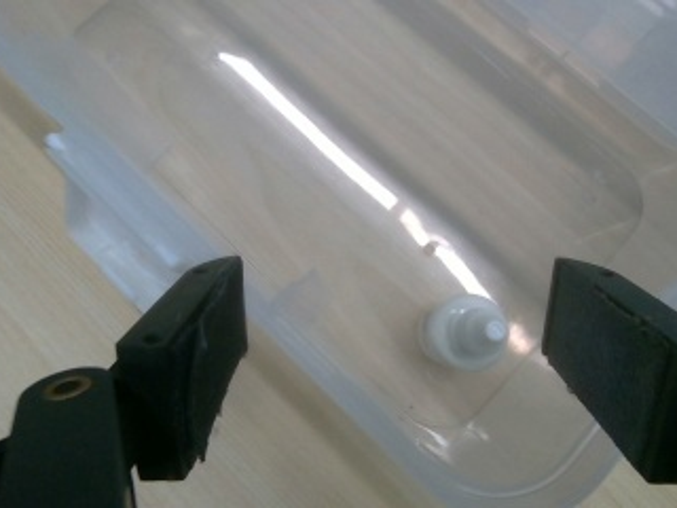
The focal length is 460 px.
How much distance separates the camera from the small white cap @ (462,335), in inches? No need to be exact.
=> 9 inches
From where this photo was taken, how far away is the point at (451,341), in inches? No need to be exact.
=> 9 inches
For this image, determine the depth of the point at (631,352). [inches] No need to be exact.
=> 3 inches
